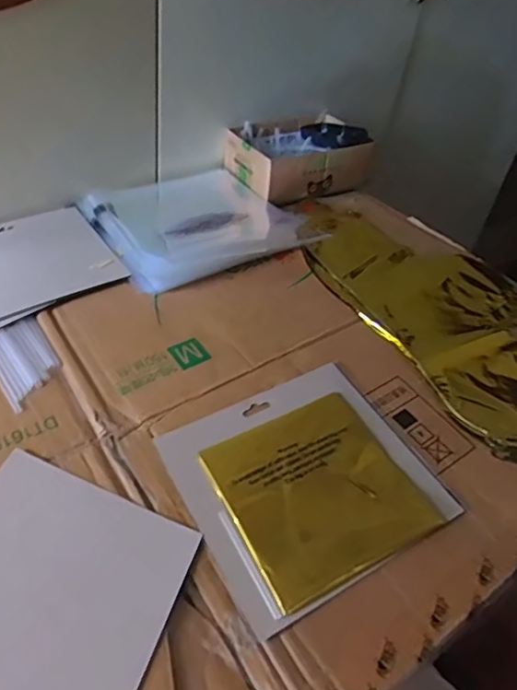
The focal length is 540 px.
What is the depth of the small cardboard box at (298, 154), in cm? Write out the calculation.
Edge pixels: (223, 166), (373, 149)
Real span ≈ 22.7 cm
Span in the image = sqrt((373 - 223)^2 + (166 - 149)^2) = 151 px
Distance from the camera = focal length * real span / span in the image = 540 * 22.7 / 151 = 81.2 cm
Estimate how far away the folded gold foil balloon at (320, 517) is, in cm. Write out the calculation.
Edge pixels: (261, 575), (422, 489)
Real span ≈ 14.5 cm
Span in the image = sqrt((422 - 261)^2 + (575 - 489)^2) = 183 px
Distance from the camera = focal length * real span / span in the image = 540 * 14.5 / 183 = 42.8 cm
